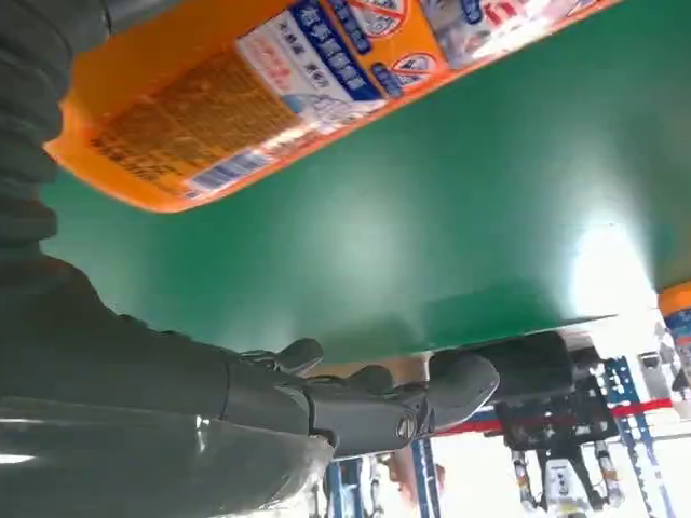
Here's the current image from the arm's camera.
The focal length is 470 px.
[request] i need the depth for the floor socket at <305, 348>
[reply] Not in frame
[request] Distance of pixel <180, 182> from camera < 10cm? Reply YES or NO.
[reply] NO
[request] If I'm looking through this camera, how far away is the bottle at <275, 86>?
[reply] About 15.2cm
